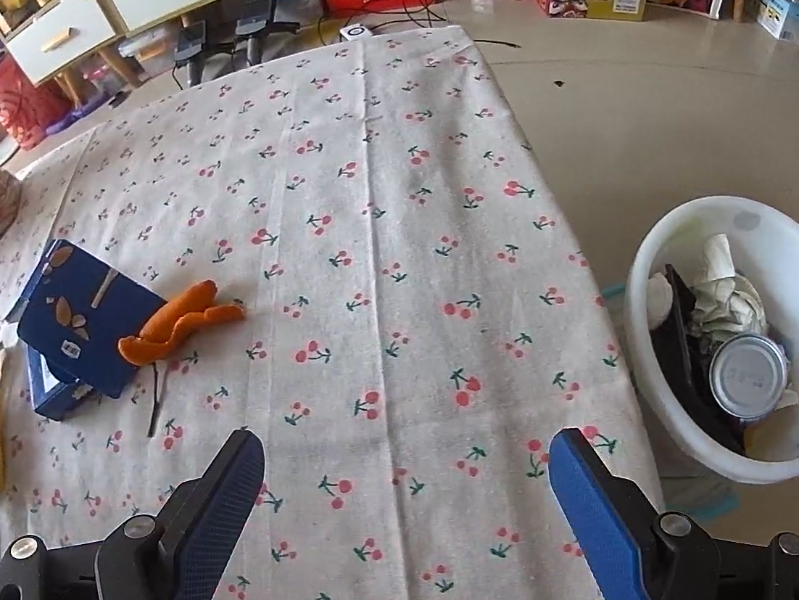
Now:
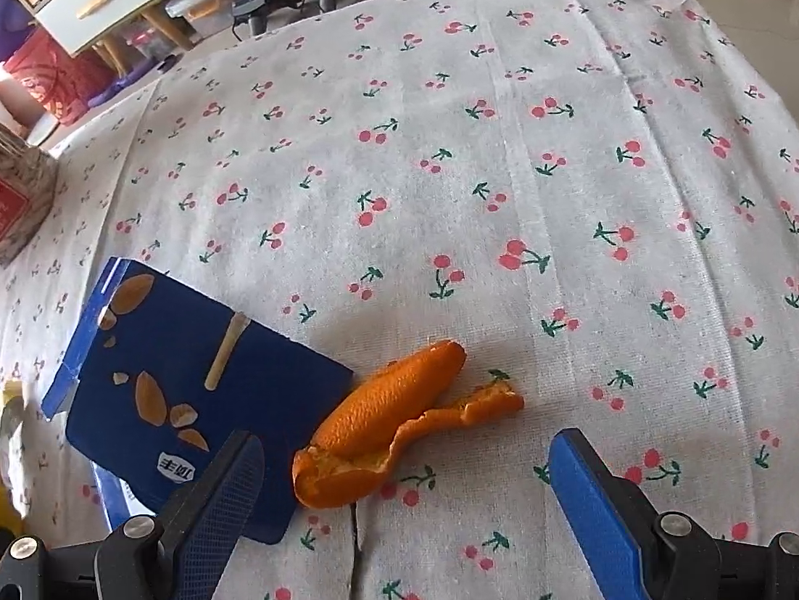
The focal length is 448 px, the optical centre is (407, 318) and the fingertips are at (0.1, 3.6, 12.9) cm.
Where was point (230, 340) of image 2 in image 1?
[107, 282]
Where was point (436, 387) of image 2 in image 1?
[198, 303]
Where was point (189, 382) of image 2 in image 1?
[84, 303]
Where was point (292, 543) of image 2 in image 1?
[126, 400]
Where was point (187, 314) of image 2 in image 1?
[87, 267]
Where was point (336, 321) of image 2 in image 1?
[166, 278]
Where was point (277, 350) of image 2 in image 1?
[130, 288]
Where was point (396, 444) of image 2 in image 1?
[175, 332]
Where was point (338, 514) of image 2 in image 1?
[148, 380]
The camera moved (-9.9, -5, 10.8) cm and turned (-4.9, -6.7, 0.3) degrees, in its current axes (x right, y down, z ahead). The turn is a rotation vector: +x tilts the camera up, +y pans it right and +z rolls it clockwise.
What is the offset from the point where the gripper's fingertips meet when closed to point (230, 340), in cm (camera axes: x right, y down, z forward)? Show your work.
In image 1: (107, 282)
Lens distortion: too large to triangulate
Estimated depth ≈ 14.2 cm
Right of the camera ≈ -5.9 cm
Down from the camera ≈ 0.7 cm
From the fingertips = (right, down, depth) − fingertips = (-5.9, 0.7, 14.2) − (0.1, 3.6, 12.9) = (-6.0, -2.9, 1.3) cm
Between the fingers? no
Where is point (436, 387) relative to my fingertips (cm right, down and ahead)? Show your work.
In image 1: (198, 303)
Lens distortion: too large to triangulate
Estimated depth ≈ 13.6 cm
Right of the camera = (x − centre x) × depth / focal length = (436 − 407) × 13.6 / 448 = 0.9 cm
Down from the camera = (y − centre y) × depth / focal length = (387 − 318) × 13.6 / 448 = 2.1 cm
From the fingertips = (right, down, depth) − fingertips = (0.9, 2.1, 13.6) − (0.1, 3.6, 12.9) = (0.8, -1.5, 0.7) cm
Between the fingers? maybe
